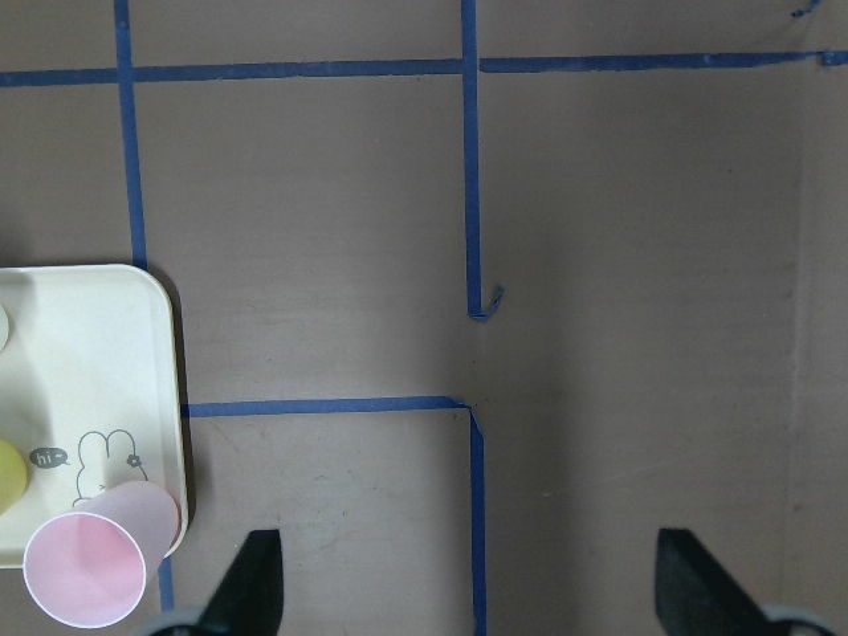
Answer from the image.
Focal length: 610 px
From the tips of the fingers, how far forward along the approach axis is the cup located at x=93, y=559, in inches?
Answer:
10.2 inches
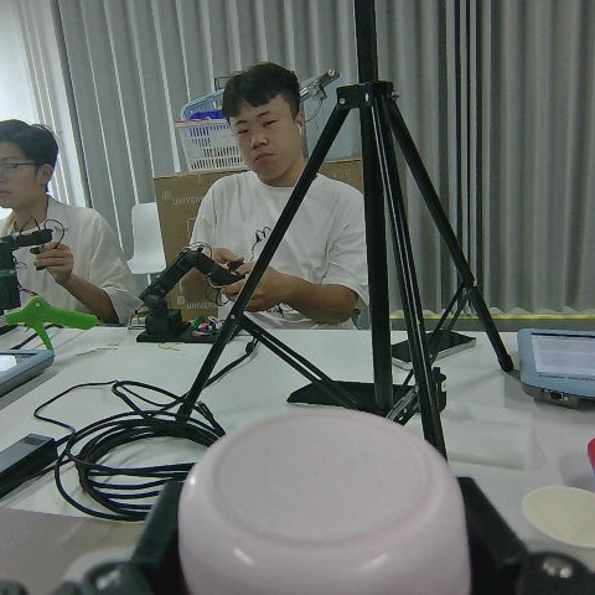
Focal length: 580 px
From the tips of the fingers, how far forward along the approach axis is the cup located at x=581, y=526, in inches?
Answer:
9.9 inches
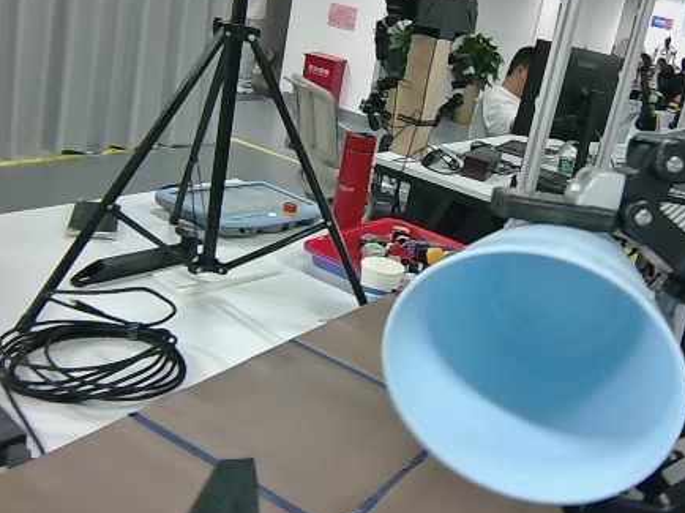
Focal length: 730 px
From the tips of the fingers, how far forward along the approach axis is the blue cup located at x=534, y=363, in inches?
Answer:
4.4 inches
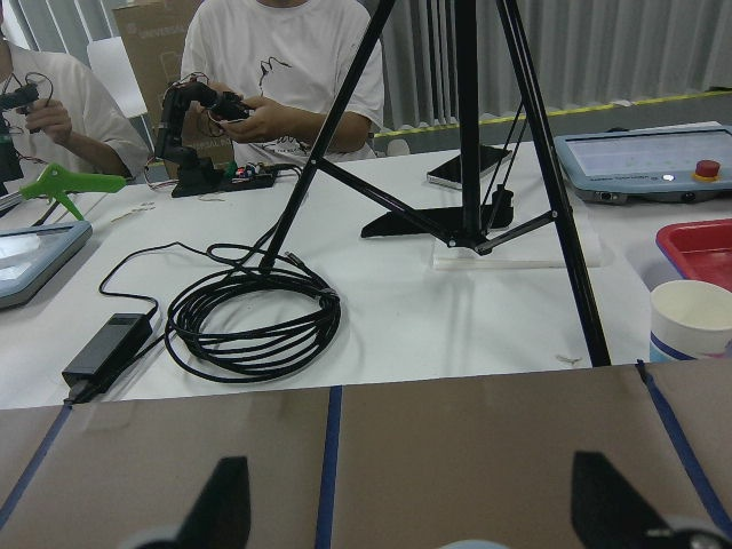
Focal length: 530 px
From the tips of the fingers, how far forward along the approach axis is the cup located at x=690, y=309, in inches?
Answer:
11.9 inches
